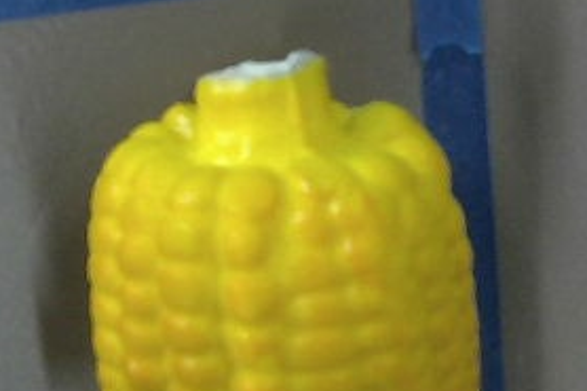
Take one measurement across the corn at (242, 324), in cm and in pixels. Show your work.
True size ≈ 4.9 cm
Edges: (94, 327), (474, 320)
Apparent size = √((474 - 94)² + (327 - 320)²) = 380 px
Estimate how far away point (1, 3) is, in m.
0.149
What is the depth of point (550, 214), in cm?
15.7
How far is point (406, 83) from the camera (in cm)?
15.2
